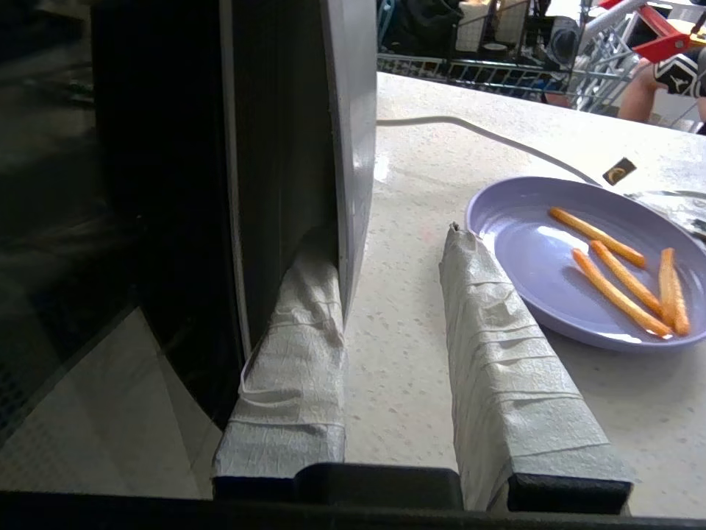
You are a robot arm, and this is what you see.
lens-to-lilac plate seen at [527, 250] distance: 0.397 metres
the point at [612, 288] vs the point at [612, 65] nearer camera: the point at [612, 288]
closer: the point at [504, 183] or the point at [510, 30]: the point at [504, 183]
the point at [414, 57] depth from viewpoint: 0.998 metres
